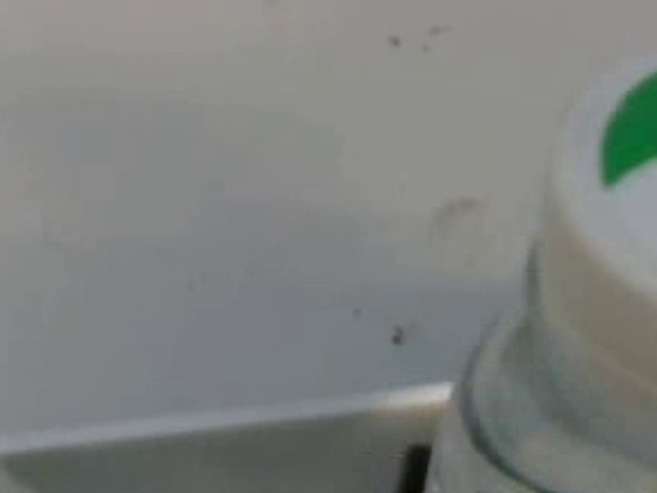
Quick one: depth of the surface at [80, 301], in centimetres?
Roughly 32.6 centimeters

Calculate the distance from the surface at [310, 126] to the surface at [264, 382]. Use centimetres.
Roughly 7.6 centimeters

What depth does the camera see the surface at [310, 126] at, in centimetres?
Roughly 35.4 centimeters

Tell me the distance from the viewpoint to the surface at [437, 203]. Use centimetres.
Roughly 33.8 centimeters

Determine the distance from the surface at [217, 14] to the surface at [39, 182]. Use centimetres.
Roughly 7.0 centimeters

